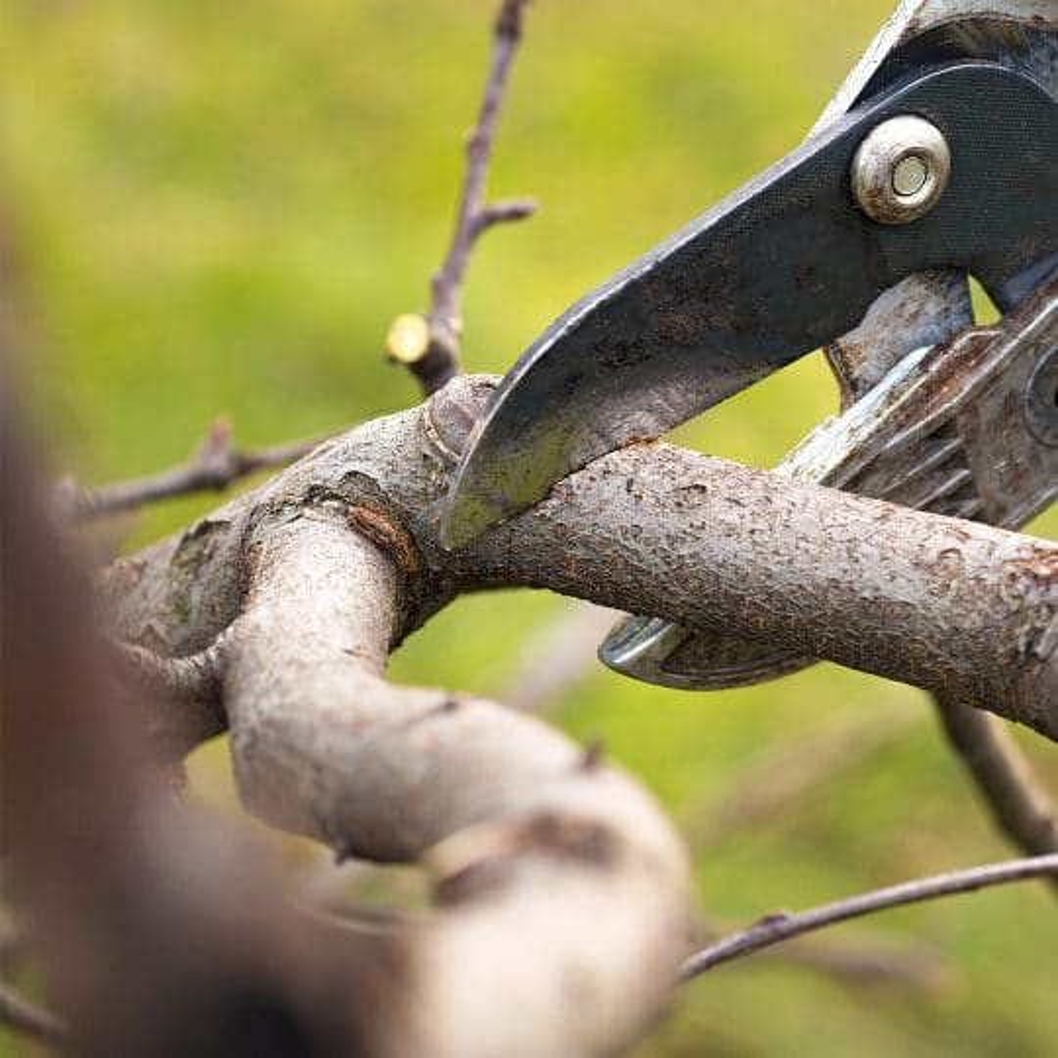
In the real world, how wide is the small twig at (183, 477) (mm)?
5 millimeters
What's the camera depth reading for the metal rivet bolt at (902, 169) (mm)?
347 millimeters
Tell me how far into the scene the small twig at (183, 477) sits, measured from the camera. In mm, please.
492 millimeters
